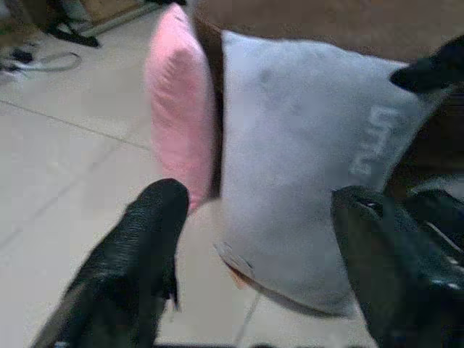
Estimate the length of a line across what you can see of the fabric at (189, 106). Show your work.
Physical size ≈ 11.8 cm
Opposite edges: (152, 111), (214, 104)
Size in pixels = sqrt((214 - 152)^2 + (111 - 104)^2) = 62 px
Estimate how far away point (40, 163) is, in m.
0.853
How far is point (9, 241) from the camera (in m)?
0.677
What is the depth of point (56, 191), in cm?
77.9
